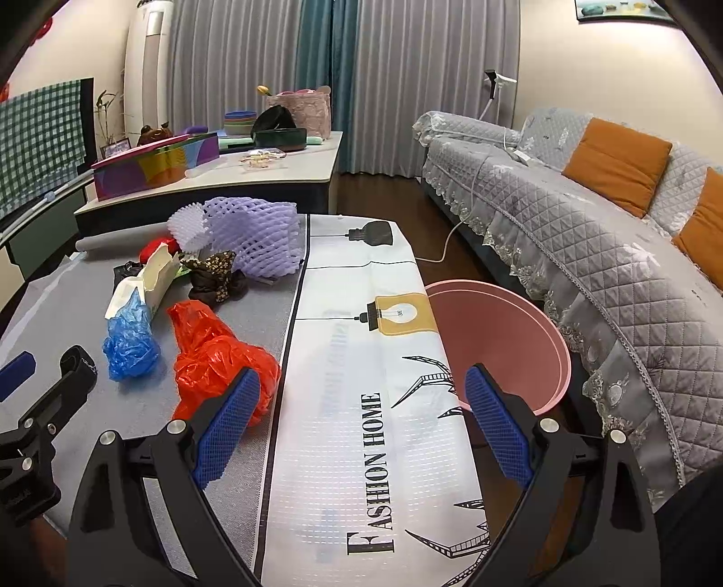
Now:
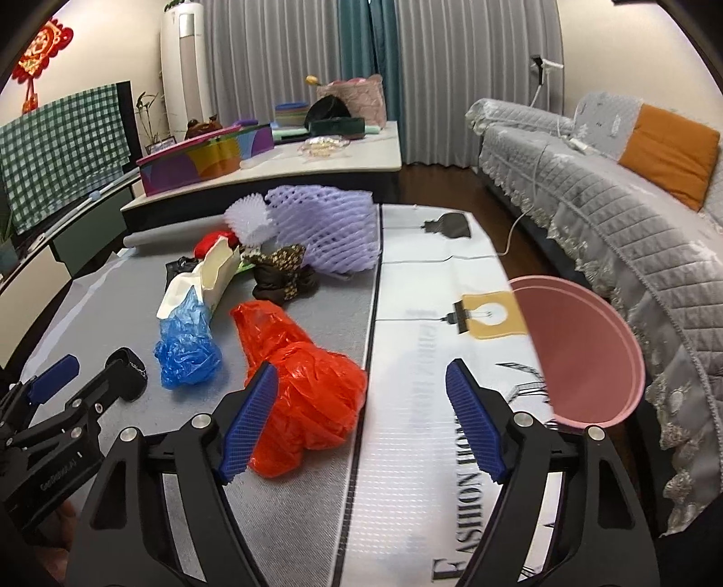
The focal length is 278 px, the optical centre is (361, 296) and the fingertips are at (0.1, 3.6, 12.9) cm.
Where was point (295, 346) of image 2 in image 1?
[219, 339]
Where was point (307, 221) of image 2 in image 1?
[238, 230]
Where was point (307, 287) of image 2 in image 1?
[237, 290]
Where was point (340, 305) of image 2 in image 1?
[265, 306]
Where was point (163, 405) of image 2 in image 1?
[112, 397]
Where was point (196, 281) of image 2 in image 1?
[140, 284]
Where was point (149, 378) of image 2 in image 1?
[98, 373]
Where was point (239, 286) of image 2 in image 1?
[178, 289]
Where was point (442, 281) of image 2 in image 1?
[359, 284]
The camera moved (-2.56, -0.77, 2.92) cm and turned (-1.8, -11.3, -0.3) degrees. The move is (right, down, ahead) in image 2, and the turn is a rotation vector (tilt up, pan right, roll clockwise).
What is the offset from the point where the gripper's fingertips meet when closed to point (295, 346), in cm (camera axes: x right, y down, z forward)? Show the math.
Match in image 1: (219, 339)
Lens distortion: too large to triangulate
Estimated depth ≈ 17.0 cm
Right of the camera ≈ -4.1 cm
Down from the camera ≈ 3.2 cm
From the fingertips = (right, down, depth) - fingertips = (-4.1, 3.2, 17.0) - (0.1, 3.6, 12.9) = (-4.2, -0.4, 4.1) cm
If I closed now, would that point be between the fingertips? no
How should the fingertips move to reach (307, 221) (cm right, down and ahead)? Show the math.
Match in image 1: (238, 230)
Lens distortion: small
With the camera's turn undone = (238, 230) rotated by (1.8, 11.3, 0.3) degrees = (299, 225)
Shift in x = 299 - 307 = -8 px, too small to triangulate
Estimated depth ≈ 29.4 cm
Right of the camera ≈ -5.9 cm
Down from the camera ≈ -8.2 cm
From the fingertips = (right, down, depth) - fingertips = (-5.9, -8.2, 29.4) - (0.1, 3.6, 12.9) = (-6.0, -11.8, 16.5) cm
If I closed now, would that point be between the fingertips? no
